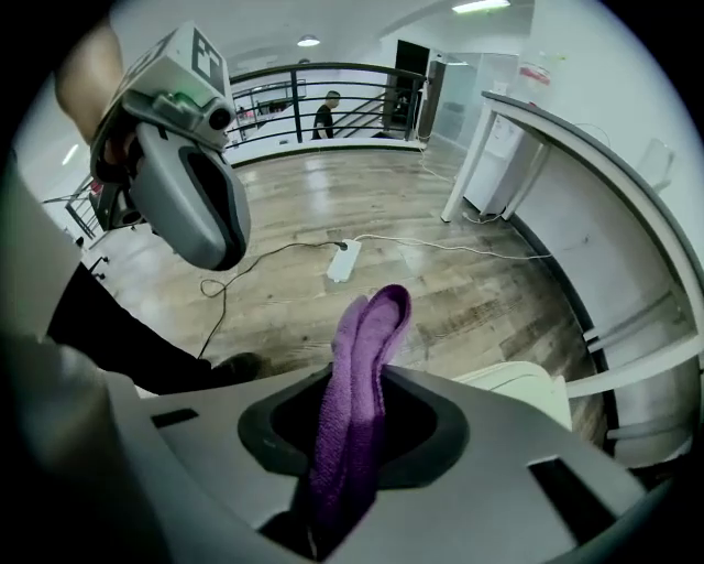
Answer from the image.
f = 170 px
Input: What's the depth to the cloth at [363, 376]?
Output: approx. 3.4 inches
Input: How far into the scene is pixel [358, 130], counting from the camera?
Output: approx. 96.1 inches
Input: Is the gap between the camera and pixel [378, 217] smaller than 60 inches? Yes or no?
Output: yes
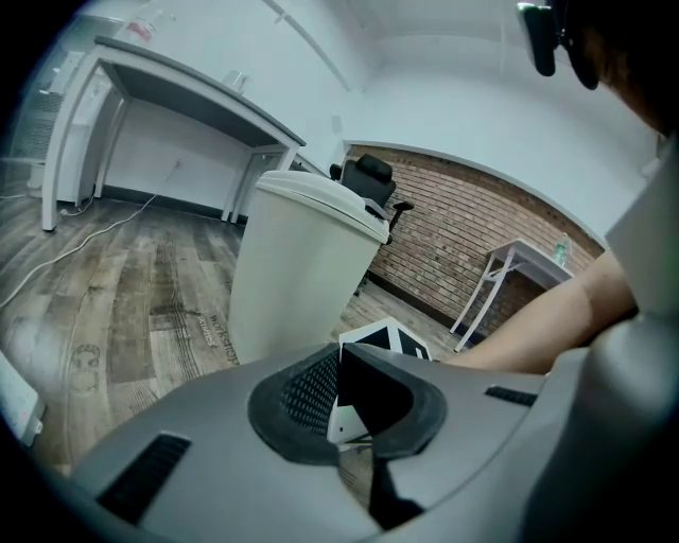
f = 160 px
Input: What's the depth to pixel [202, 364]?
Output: approx. 9.4 inches
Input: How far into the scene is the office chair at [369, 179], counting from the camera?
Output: approx. 53.0 inches
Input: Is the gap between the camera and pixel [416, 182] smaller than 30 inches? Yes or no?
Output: no
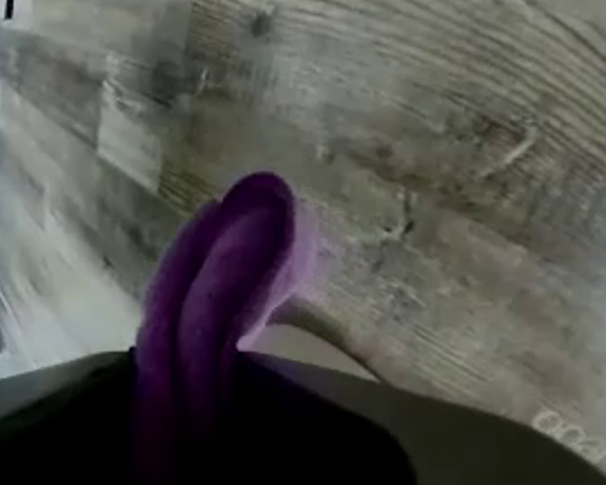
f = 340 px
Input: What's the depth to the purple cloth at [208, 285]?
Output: approx. 4.1 inches
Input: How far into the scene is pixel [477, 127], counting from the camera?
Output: approx. 6.1 inches
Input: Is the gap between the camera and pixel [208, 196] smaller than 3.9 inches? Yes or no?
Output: no
